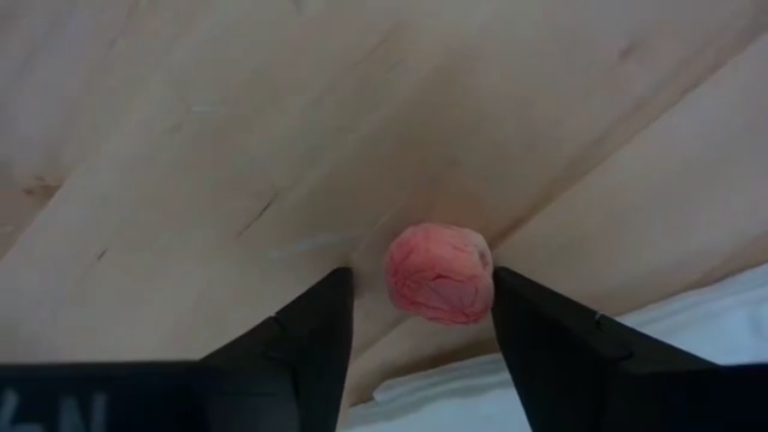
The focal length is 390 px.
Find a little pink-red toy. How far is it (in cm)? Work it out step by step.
Pixel: (438, 264)
Edge pixels: (387, 274), (491, 274)
Size in the image = 491 − 387 = 104 px
True size ≈ 2.4 cm
Depth = focal length × true size ÷ size in the image = 390 × 2.4 ÷ 104 = 9.0 cm
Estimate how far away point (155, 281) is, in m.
0.108
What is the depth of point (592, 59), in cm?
9.0
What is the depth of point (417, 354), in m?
0.114
